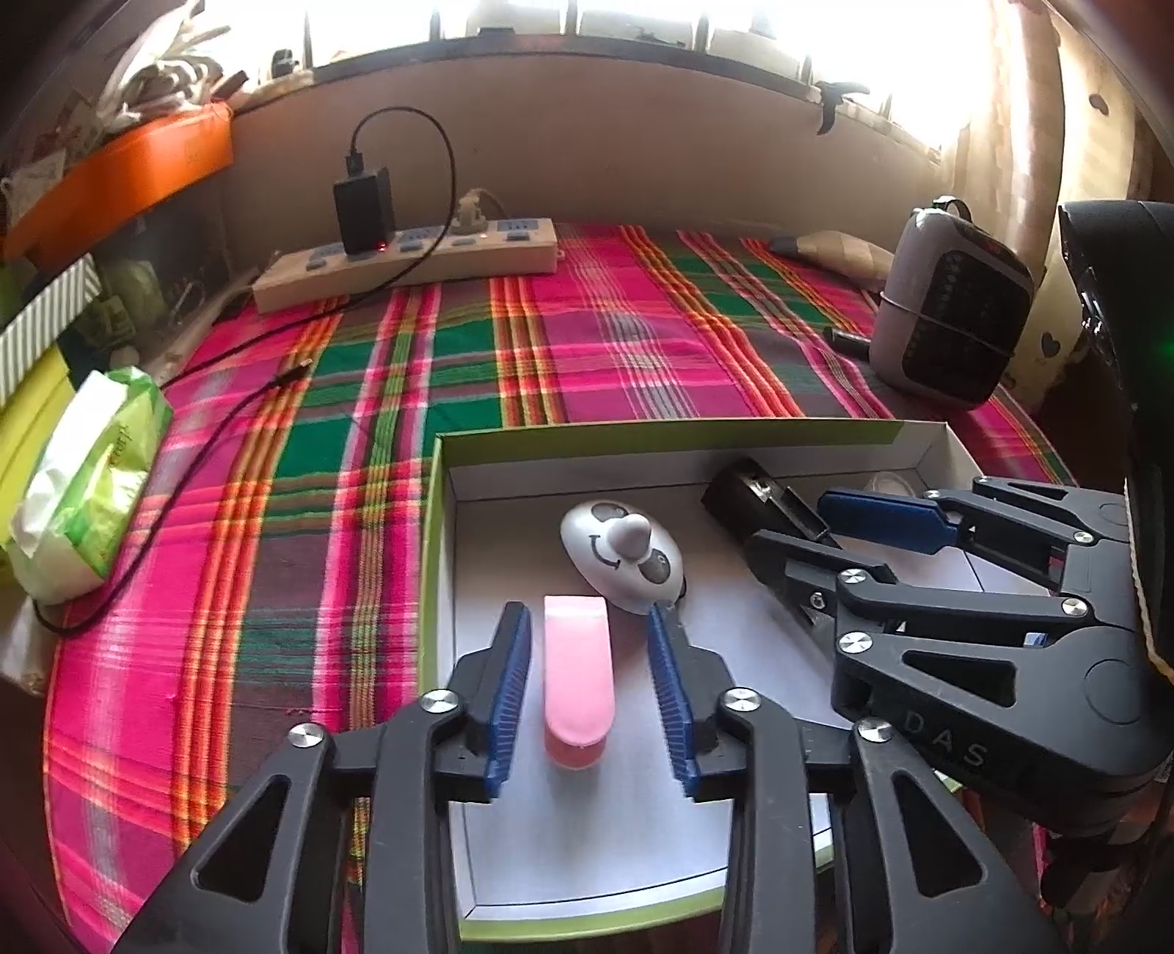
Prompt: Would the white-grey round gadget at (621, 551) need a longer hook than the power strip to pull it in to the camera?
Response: no

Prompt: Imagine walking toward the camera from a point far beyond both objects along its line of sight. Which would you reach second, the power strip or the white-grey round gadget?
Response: the white-grey round gadget

